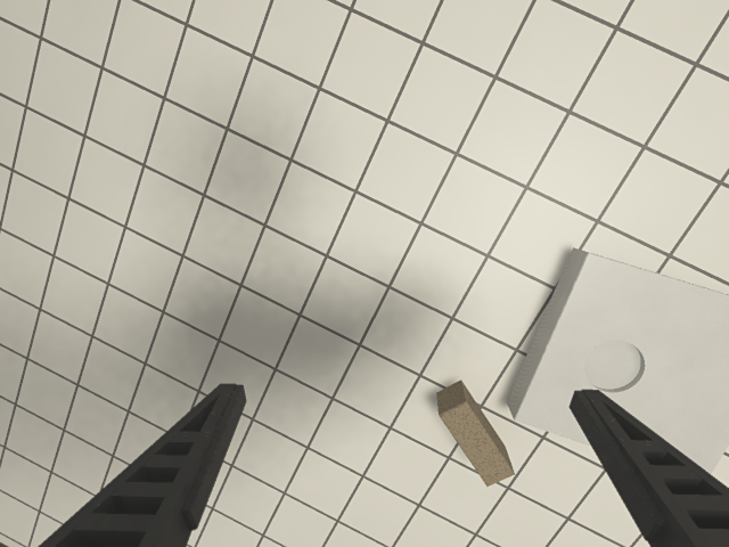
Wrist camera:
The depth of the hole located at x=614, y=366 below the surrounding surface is 4 mm.
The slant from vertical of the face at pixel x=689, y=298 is 90°.
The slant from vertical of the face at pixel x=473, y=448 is 90°.
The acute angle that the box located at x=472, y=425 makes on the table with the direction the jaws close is 56°.
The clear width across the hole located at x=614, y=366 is 34 mm.
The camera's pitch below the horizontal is 76°.
